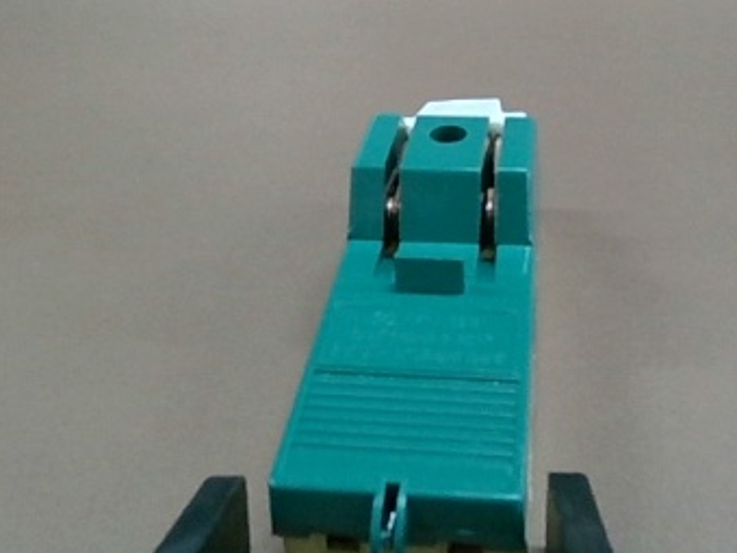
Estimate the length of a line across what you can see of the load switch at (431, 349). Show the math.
True size ≈ 4.3 cm
Edges: (312, 346), (533, 352)
Apparent size = √((533 − 312)² + (352 − 346)²) = 221 px
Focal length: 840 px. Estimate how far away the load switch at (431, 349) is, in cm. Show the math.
Depth = focal length × true size / apparent size = 840 × 4.3 / 221 = 16.3 cm
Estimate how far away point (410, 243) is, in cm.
18.8
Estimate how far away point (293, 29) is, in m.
0.388
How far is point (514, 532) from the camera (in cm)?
13.8
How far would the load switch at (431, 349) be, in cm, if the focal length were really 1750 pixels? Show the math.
Depth = focal length × true size / apparent size = 1750 × 4.3 / 221 = 34.0 cm
